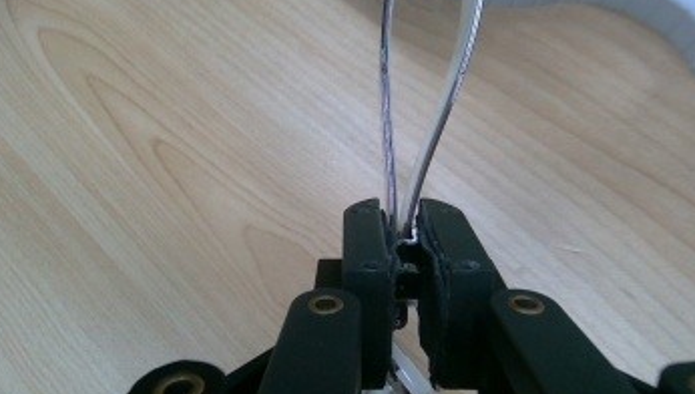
### Is the surface at <346, 202> or is the surface at <75, 95> the farther one from the camera?
The surface at <75, 95>.

### Is the surface at <89, 276> or is the surface at <189, 39> the farther one from the camera?
The surface at <189, 39>.

### Is the surface at <545, 322> or is the surface at <322, 7> the farther one from the camera?
The surface at <322, 7>.

### How far apart, point to point, are the surface at <346, 202> and the surface at <189, 39>, in centimetres?
11.1 cm.

### need distance the surface at <322, 7> to the surface at <75, 95>
I need it in centimetres.
12.2 cm.

